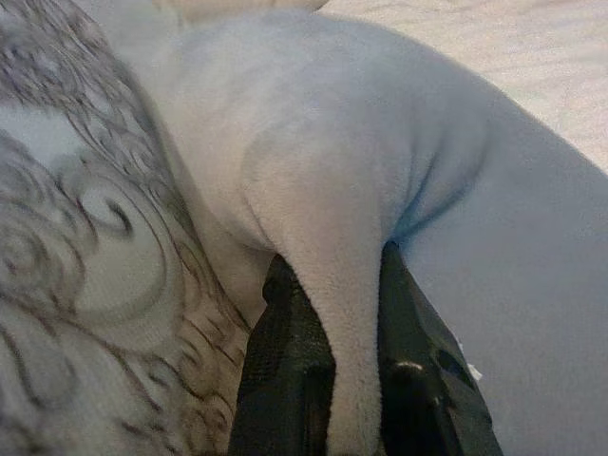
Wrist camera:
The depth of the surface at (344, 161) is 0.073 meters.
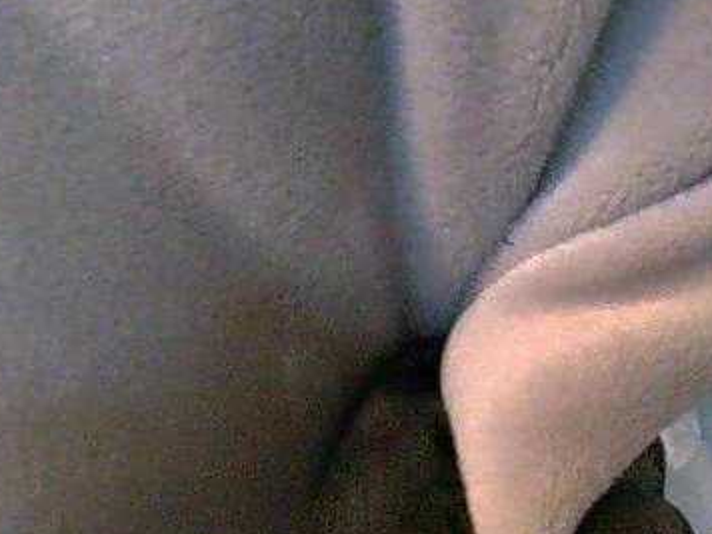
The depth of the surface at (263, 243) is 0.067 meters.
